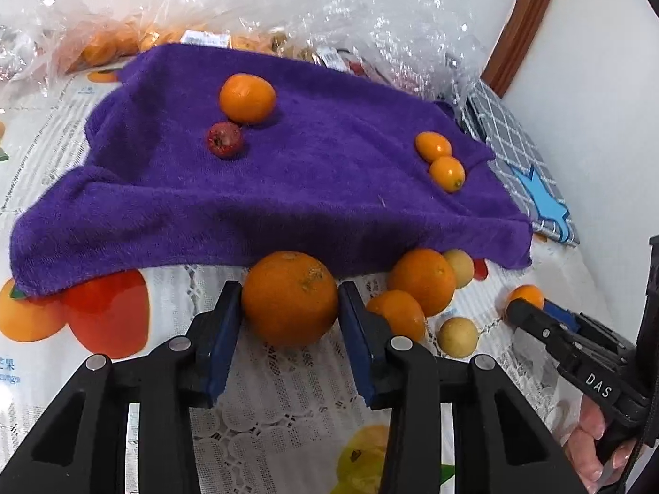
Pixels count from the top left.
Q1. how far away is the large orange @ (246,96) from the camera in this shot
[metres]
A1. 0.194 metres

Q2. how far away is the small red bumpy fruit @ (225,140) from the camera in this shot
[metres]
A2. 0.174 metres

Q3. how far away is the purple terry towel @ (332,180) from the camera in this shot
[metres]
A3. 0.201 metres

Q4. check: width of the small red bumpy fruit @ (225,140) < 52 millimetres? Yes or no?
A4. yes

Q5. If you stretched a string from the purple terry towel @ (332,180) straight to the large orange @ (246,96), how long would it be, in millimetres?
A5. 87 millimetres

